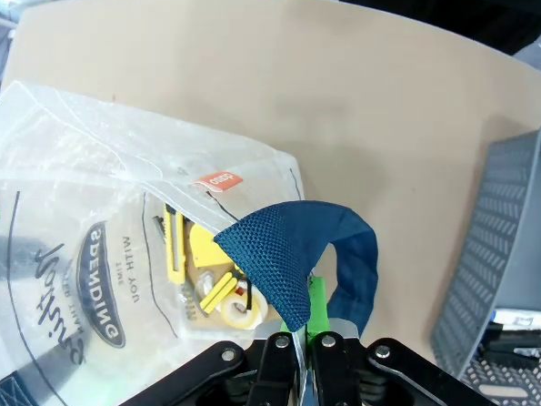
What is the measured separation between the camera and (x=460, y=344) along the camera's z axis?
0.881 feet

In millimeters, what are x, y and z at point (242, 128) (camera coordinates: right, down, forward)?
(-36, -95, 418)

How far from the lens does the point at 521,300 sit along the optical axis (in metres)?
0.33

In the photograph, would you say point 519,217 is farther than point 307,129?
No

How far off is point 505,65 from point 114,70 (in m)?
0.57

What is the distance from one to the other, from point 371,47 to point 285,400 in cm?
40.3

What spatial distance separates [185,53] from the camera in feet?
1.43

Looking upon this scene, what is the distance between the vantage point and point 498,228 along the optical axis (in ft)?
0.86

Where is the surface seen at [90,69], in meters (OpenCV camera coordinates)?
(-0.306, -0.232, 0.479)

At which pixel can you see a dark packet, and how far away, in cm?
[510, 345], 31.7 cm

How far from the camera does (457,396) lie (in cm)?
6.8

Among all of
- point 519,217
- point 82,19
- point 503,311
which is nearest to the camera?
point 519,217

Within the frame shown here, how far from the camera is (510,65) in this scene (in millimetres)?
322

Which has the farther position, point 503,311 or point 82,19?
point 82,19

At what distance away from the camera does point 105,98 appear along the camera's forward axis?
18.62 inches

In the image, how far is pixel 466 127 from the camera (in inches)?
13.62

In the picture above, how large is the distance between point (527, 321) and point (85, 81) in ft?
2.53

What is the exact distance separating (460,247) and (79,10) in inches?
29.09
